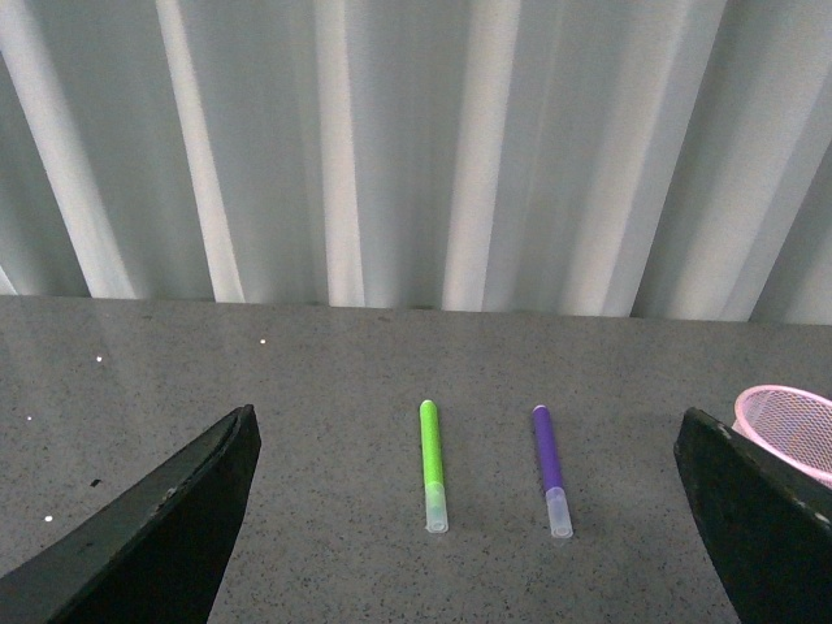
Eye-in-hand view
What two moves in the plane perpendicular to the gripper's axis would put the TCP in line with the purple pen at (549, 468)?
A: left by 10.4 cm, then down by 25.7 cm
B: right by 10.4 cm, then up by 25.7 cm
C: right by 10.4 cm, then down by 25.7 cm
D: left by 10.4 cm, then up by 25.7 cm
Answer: C
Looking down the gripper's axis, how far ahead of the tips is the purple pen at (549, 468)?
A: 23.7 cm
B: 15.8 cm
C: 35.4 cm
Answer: A
